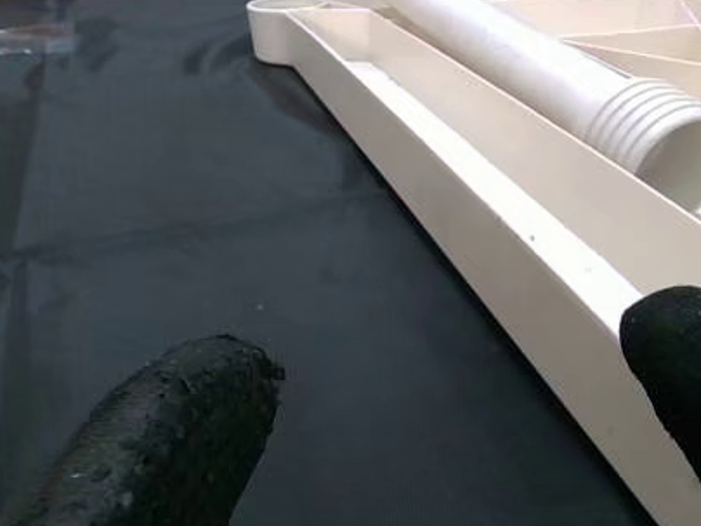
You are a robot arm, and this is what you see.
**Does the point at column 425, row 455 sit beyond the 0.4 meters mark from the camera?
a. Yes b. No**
b

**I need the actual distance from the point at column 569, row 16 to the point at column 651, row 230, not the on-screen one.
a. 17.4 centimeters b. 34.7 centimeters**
b

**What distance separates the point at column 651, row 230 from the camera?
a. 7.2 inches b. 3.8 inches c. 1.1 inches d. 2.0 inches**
a

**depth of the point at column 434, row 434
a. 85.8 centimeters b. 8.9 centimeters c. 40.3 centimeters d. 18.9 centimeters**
d

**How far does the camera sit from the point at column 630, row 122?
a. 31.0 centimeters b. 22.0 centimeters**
b

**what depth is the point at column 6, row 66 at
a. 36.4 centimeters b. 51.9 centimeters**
b

